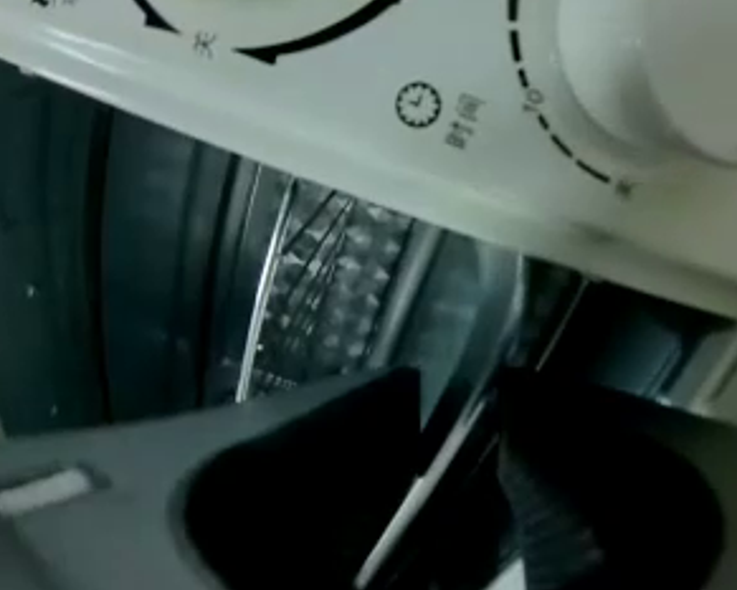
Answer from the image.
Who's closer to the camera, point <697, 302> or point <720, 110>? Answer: point <720, 110>
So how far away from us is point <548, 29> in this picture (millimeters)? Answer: 47
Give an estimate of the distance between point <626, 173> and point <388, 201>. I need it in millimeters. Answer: 37
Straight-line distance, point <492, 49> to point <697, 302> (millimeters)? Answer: 66
